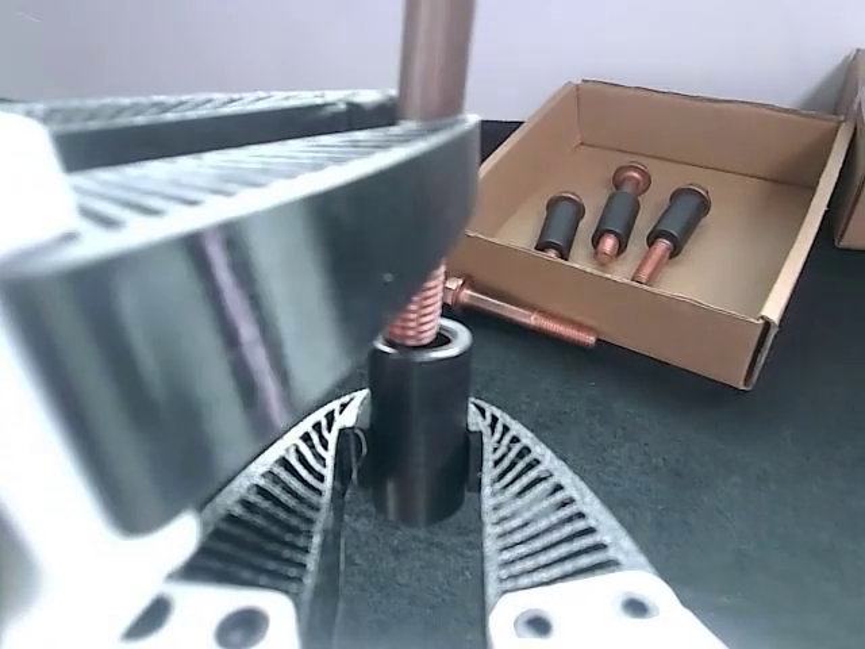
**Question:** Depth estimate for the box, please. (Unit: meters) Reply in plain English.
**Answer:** The camera depth at the box is 0.264 m.

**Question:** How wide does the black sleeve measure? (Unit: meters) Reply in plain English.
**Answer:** A grasp on the black sleeve requires a jaw opening of about 0.018 m.

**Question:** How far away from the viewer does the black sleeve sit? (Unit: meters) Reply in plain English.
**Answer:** The black sleeve lies at roughly 0.106 m from the camera.

